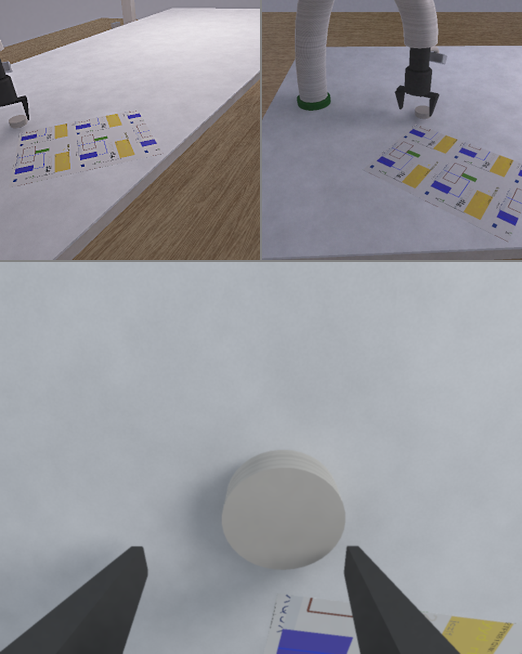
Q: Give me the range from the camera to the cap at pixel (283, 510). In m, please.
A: 0.119
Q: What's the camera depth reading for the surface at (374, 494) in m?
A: 0.133
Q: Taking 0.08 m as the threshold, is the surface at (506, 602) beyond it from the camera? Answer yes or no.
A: Yes
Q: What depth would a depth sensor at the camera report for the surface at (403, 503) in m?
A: 0.135
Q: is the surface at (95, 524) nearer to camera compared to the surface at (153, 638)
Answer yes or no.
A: Yes
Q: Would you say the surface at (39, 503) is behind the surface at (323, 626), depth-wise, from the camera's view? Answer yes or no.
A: No
